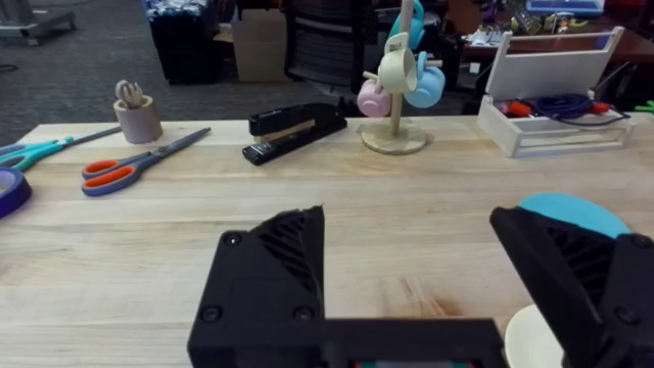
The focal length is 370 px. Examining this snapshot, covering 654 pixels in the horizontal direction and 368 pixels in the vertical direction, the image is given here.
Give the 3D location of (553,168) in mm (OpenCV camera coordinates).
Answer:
(324, -28, 526)

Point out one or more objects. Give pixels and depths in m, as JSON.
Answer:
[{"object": "wooden mug tree", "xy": [396, 117], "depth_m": 0.572}]

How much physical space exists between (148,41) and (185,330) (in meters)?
4.679

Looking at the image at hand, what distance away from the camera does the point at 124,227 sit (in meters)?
0.441

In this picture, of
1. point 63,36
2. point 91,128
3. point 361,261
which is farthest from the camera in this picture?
point 63,36

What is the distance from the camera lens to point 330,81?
197.3 cm

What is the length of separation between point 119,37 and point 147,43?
50.0 cm

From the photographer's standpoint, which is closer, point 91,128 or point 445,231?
point 445,231

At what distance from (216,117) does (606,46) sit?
2446 mm

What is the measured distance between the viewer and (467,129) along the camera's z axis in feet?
2.042

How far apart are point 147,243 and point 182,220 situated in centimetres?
4.8

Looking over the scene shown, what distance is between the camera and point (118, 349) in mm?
316

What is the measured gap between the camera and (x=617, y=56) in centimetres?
128.1

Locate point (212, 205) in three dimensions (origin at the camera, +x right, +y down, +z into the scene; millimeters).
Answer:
(-142, 23, 470)

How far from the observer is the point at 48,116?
8.842 feet

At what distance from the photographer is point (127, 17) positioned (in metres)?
5.151

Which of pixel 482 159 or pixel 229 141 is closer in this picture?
pixel 482 159

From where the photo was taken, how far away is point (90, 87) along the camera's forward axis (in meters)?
3.141
